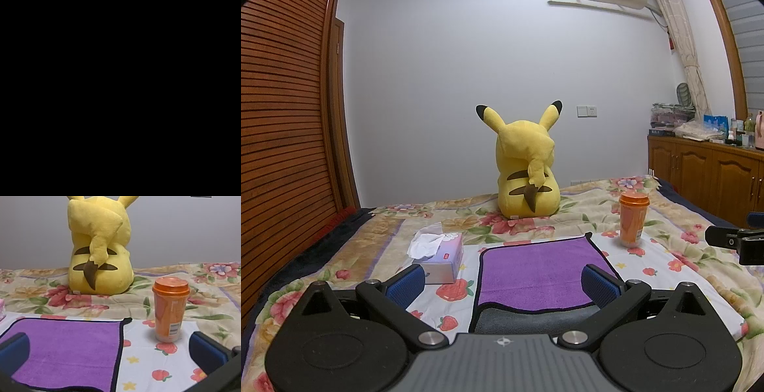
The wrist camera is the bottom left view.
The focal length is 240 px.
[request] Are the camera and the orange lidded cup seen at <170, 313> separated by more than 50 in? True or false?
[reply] false
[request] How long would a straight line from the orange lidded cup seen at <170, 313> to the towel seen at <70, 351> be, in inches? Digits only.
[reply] 8.8
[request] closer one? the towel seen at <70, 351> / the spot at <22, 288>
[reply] towel seen at <70, 351>
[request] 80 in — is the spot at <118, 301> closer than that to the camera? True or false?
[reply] true
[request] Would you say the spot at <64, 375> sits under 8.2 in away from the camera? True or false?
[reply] false
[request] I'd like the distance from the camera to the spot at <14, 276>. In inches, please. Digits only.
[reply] 42.2
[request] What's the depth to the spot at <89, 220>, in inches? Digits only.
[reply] 30.4
